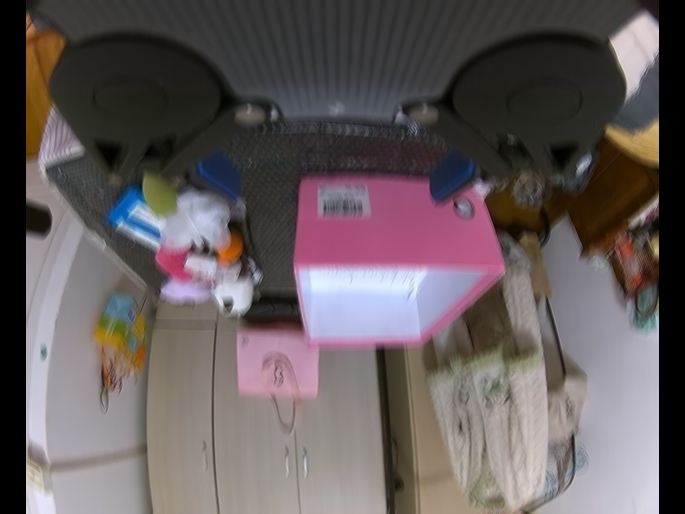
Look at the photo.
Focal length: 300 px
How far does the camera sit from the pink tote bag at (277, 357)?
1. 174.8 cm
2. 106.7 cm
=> 2
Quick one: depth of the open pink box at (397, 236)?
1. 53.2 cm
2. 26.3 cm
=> 2
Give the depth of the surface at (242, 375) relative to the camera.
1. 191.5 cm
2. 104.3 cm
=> 2
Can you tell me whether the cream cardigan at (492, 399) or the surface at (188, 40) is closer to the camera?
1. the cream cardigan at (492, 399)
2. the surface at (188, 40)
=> 2
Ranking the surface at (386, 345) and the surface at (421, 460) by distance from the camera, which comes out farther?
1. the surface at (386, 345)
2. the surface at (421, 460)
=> 1
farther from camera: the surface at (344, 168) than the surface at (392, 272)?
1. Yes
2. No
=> 2
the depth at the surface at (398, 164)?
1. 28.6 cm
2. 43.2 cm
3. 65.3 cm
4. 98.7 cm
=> 1
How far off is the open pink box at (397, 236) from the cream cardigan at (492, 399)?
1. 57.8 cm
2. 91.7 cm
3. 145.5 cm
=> 2
